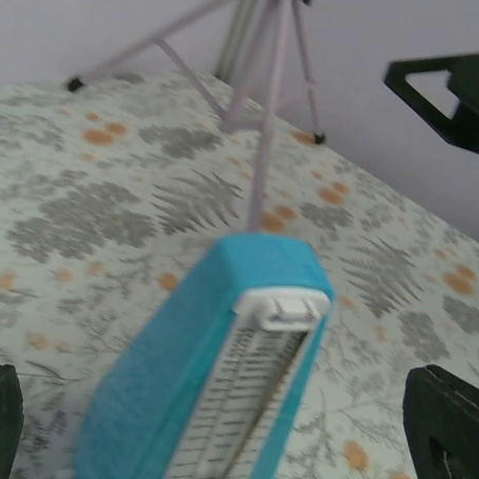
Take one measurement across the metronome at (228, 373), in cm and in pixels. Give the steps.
Actual size: about 7.4 cm
Edges: (132, 340), (301, 399)
Size in the image = sqrt((301 - 132)^2 + (399 - 340)^2) = 179 px
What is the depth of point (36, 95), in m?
0.610
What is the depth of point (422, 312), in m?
0.490
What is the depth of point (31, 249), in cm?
39.2
